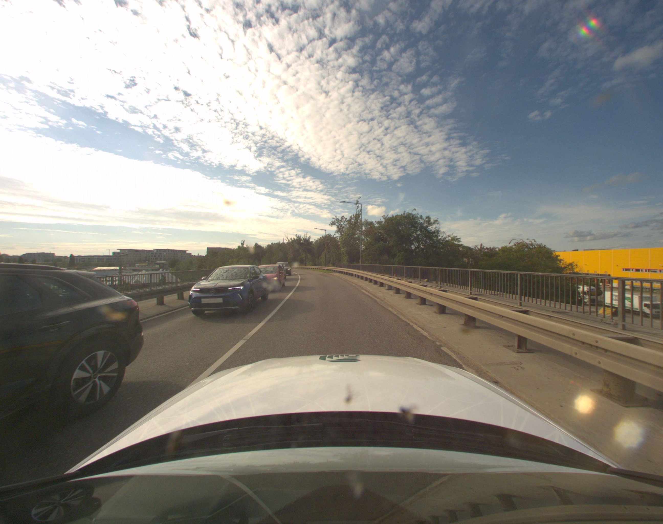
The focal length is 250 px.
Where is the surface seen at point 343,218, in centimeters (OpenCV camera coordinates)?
(134, -747, 4446)

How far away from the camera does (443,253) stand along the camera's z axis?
30882mm

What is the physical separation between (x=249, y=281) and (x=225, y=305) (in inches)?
42.6

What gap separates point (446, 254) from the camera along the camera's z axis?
100 ft

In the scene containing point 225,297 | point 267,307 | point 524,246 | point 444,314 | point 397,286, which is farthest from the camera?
point 524,246

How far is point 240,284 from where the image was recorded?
7581 millimetres

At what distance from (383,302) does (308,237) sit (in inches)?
2009

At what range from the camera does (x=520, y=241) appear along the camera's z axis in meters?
38.5

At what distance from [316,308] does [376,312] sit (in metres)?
1.98

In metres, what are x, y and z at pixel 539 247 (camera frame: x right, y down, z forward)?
(27.72, -1.81, 33.83)

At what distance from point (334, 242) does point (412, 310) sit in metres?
38.0

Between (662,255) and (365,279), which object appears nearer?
(365,279)

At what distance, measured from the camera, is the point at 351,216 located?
38.0 meters

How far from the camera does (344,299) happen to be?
981cm

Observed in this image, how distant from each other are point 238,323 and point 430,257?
28.4 metres

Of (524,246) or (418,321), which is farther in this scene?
(524,246)

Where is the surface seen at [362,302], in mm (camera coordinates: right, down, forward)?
(958, 1491, 8998)

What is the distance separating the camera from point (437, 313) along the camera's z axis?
6.25 metres

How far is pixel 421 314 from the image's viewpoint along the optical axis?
20.9ft

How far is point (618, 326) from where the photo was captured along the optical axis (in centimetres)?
476

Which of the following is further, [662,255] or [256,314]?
[662,255]

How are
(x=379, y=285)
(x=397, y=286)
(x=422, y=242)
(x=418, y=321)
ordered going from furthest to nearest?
(x=422, y=242) → (x=379, y=285) → (x=397, y=286) → (x=418, y=321)

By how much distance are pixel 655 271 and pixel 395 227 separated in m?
104
